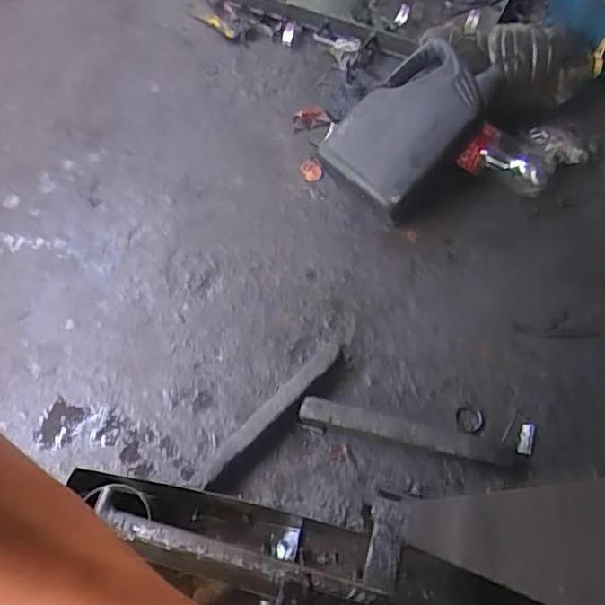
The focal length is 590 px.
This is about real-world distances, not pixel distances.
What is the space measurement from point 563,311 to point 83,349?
83.5cm

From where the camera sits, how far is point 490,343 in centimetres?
101.6

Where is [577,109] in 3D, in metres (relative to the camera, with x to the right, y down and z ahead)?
(0.572, -0.400, 1.235)

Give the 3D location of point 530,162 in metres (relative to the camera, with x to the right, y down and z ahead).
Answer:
(0.434, -0.267, 1.129)

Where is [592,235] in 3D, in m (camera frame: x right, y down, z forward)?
(0.528, -0.122, 1.081)

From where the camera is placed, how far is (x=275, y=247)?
1.145 meters

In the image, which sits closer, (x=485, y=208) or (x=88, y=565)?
(x=88, y=565)

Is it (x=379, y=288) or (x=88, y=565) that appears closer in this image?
(x=88, y=565)

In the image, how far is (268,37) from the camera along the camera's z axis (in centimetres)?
143.1

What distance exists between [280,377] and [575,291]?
0.532 meters

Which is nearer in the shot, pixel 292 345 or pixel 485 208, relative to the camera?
pixel 292 345

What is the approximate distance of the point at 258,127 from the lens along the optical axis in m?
1.279

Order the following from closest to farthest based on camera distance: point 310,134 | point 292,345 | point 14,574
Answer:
point 14,574, point 292,345, point 310,134

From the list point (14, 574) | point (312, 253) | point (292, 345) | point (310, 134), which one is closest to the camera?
point (14, 574)

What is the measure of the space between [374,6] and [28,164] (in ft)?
2.883

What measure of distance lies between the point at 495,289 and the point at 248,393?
0.476m

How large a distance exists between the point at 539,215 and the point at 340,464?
2.032 ft

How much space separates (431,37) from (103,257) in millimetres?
761

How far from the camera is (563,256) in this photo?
1077mm

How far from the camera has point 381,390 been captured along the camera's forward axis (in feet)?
3.277

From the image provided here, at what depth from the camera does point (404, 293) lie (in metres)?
1.079

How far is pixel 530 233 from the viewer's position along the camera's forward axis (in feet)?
3.696

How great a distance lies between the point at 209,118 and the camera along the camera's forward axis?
1325mm
